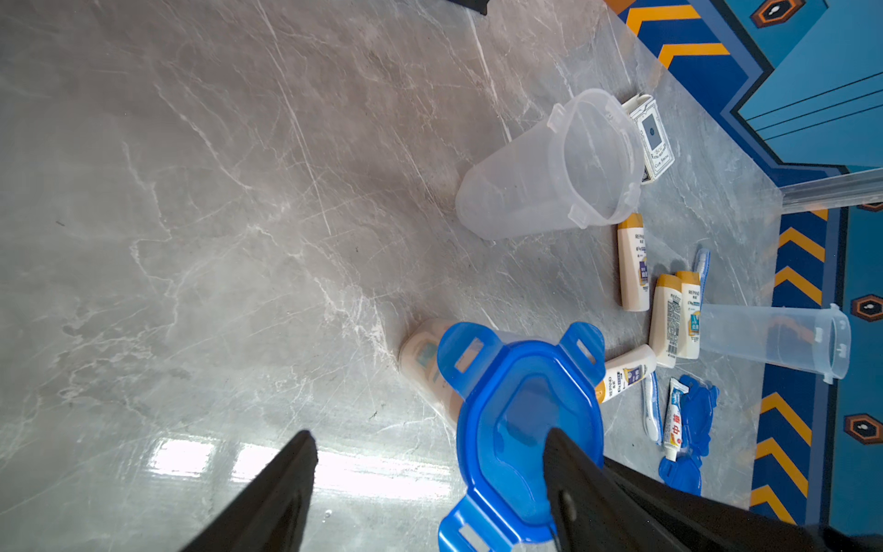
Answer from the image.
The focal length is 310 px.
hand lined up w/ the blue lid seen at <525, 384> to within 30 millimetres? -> No.
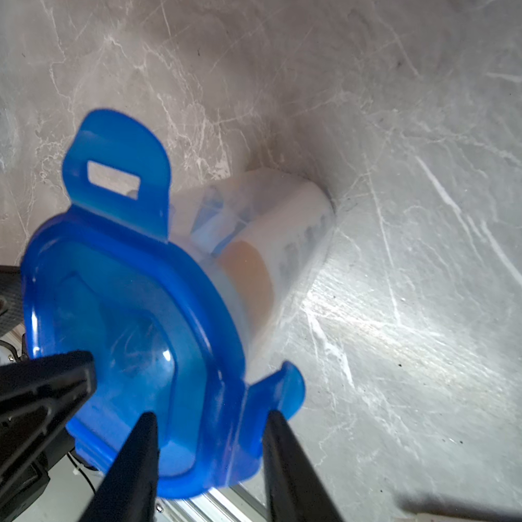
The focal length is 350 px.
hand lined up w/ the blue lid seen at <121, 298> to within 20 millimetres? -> No.
